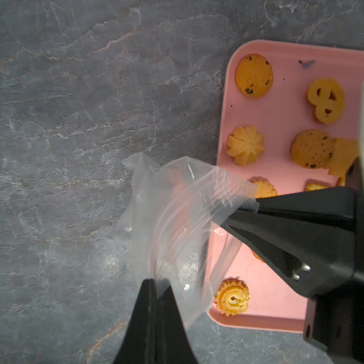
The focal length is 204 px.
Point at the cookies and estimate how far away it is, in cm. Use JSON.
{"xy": [245, 146], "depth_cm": 22.9}
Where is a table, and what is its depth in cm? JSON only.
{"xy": [19, 158], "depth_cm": 24.1}
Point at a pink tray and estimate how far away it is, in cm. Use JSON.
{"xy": [283, 104], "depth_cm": 23.5}
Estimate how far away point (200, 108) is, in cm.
23.7
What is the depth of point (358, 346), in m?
0.102
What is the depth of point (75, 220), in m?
0.247
